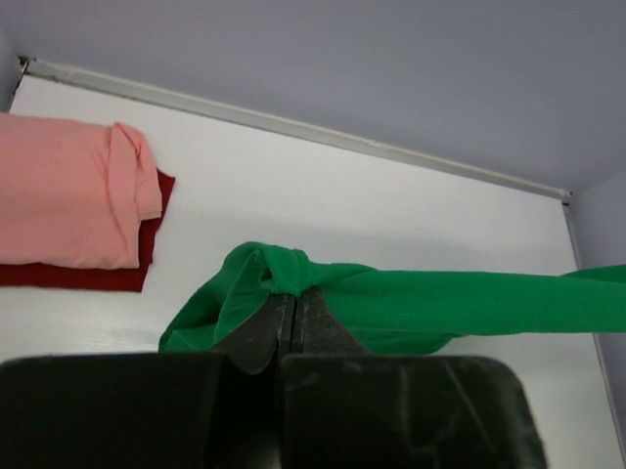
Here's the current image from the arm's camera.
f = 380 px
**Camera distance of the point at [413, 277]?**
0.179 m

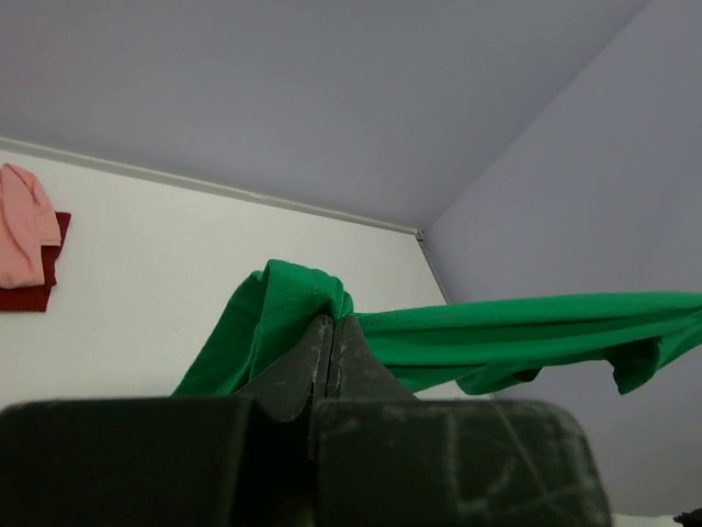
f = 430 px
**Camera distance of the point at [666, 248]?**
0.805 m

